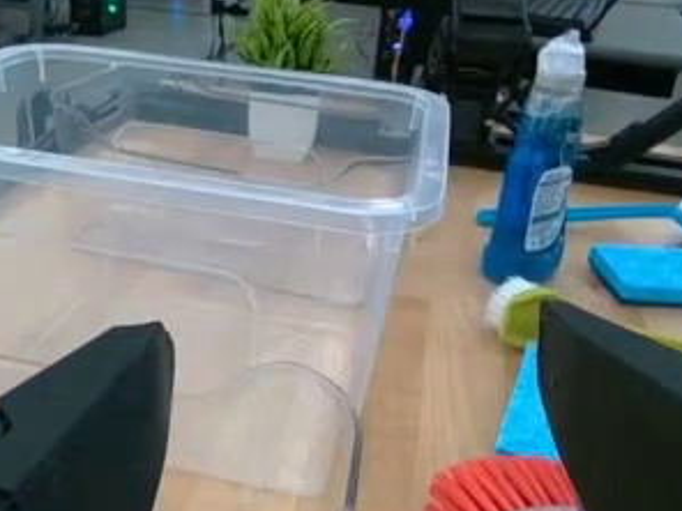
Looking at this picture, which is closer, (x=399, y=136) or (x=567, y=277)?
(x=399, y=136)

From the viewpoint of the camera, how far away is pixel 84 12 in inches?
184.58

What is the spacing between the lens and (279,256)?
0.272 metres

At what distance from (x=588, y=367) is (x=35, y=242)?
9.65 inches

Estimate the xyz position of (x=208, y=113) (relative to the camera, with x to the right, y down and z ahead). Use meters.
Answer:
(-0.079, -0.084, 0.433)

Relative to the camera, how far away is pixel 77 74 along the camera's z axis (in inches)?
16.87

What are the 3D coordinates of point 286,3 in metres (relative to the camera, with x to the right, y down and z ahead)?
(-0.051, -0.233, 0.674)

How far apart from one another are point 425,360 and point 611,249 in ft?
0.685

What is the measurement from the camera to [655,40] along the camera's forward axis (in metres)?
1.151

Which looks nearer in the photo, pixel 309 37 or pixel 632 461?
pixel 632 461

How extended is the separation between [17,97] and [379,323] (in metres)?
0.255

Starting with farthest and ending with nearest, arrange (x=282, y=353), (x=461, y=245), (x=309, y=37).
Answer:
(x=309, y=37) > (x=461, y=245) > (x=282, y=353)

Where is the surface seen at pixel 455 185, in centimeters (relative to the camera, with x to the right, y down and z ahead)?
(10.5, -6.6, 70.4)

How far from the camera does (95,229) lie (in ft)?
0.912

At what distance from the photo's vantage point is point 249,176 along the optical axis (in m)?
0.453

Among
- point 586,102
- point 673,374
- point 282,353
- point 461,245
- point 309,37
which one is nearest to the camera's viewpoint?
point 673,374

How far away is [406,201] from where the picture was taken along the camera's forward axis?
261 mm

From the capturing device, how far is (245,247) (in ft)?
0.892

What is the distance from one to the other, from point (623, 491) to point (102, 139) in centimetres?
42.4

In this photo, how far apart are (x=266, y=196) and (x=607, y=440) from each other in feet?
0.580

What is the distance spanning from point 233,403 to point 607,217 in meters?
0.425

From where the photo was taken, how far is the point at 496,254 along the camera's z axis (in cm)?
53.2

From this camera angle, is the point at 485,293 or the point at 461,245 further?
the point at 461,245
